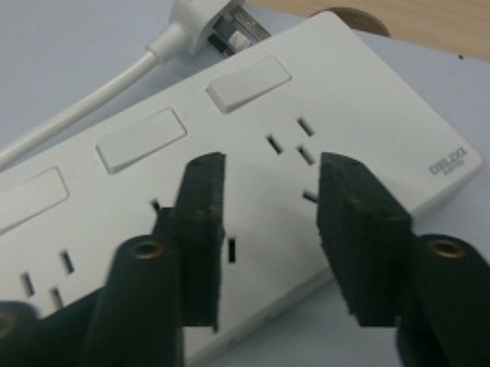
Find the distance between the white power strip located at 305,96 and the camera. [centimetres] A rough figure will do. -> Roughly 14 centimetres from the viewpoint.
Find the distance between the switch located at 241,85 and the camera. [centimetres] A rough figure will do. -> Roughly 14 centimetres from the viewpoint.
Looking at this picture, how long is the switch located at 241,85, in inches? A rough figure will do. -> Around 1 inch, longest side.
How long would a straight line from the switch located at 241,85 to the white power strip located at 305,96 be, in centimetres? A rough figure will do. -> ~2 centimetres
